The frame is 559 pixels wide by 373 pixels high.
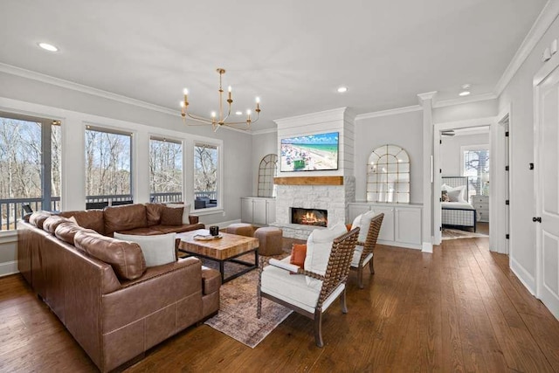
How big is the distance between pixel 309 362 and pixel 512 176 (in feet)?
12.7

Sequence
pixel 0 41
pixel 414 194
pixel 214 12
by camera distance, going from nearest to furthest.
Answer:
pixel 214 12 → pixel 0 41 → pixel 414 194

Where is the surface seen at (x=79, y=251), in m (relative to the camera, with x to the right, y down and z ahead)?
(-1.56, 0.50, 1.95)

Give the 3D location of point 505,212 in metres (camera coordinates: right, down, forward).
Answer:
(3.98, 0.46, 4.41)

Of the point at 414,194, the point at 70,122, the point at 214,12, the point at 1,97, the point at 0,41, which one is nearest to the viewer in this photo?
the point at 214,12

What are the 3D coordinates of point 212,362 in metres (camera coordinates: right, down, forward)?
(-0.49, 1.28, 1.82)

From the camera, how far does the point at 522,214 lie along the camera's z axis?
10.6 feet

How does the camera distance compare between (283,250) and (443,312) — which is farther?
(283,250)

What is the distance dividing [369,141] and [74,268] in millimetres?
5655

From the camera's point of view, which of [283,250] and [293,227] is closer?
[283,250]

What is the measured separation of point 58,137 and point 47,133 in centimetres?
14

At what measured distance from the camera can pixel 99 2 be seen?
222 cm

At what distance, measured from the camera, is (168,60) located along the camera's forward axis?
10.8ft

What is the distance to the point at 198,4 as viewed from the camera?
2.27 metres

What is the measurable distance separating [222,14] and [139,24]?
89cm

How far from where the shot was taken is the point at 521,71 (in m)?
3.25

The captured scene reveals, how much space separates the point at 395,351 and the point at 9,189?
17.7ft

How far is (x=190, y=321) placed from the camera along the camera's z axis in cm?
213

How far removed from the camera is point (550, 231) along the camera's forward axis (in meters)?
2.45

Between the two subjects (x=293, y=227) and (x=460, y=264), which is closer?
(x=460, y=264)

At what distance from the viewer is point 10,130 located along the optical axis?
12.3 feet

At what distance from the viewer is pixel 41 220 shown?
9.31 feet

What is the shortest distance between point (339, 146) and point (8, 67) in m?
5.51
